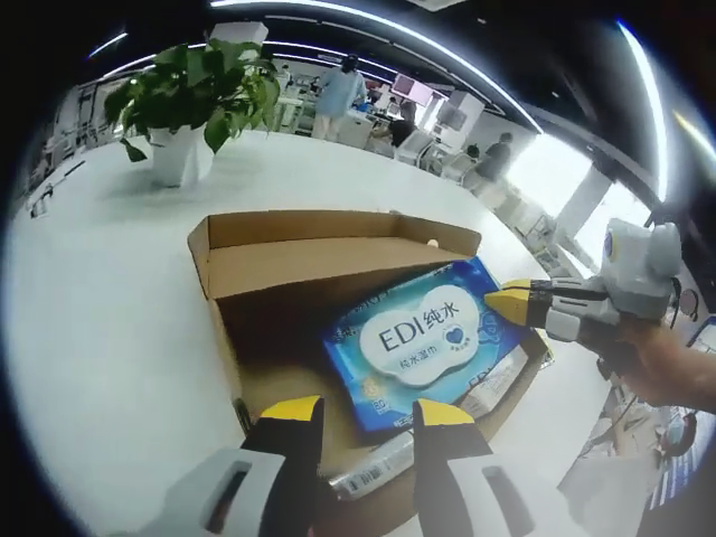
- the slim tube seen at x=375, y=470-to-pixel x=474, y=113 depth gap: 143.6 in
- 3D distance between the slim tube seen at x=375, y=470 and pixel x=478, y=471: 4.7 in
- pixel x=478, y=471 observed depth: 1.9 in
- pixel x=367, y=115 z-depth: 92.6 in
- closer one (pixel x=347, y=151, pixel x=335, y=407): Pixel x=335, y=407
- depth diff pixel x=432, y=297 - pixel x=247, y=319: 2.0 in
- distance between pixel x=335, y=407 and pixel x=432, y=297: 5.1 in
